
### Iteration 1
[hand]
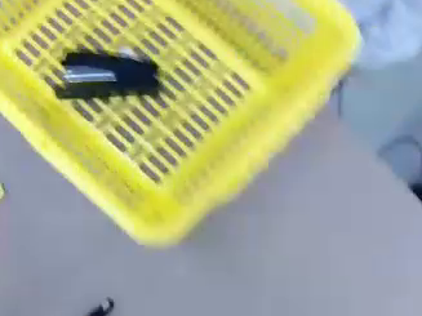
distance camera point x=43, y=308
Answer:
approx. 54.4 cm
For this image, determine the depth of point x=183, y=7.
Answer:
approx. 55.7 cm

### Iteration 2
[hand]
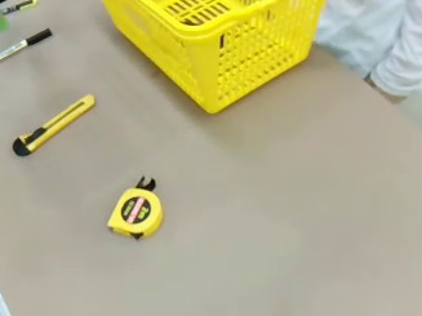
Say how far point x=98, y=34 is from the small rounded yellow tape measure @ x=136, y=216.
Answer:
approx. 41.9 cm
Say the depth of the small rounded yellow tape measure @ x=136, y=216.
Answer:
approx. 60.2 cm
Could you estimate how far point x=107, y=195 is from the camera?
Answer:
approx. 65.3 cm
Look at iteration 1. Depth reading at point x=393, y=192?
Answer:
approx. 52.7 cm
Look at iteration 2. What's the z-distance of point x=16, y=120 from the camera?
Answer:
approx. 79.2 cm
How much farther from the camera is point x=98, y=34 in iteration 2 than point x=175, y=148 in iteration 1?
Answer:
30.9 cm
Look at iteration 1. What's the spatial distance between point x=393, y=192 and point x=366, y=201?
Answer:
approx. 3.4 cm
